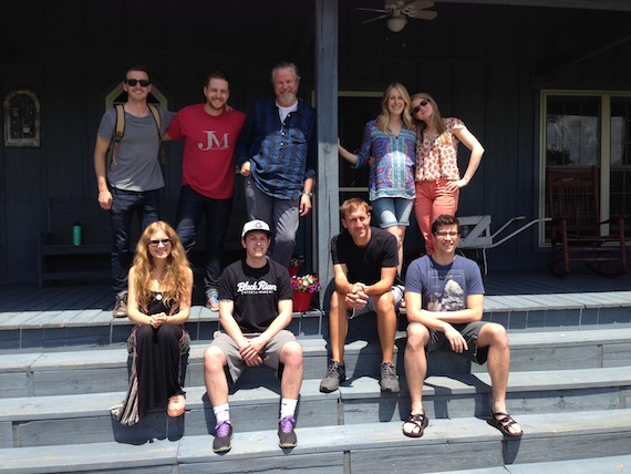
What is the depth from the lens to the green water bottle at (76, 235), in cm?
464.1
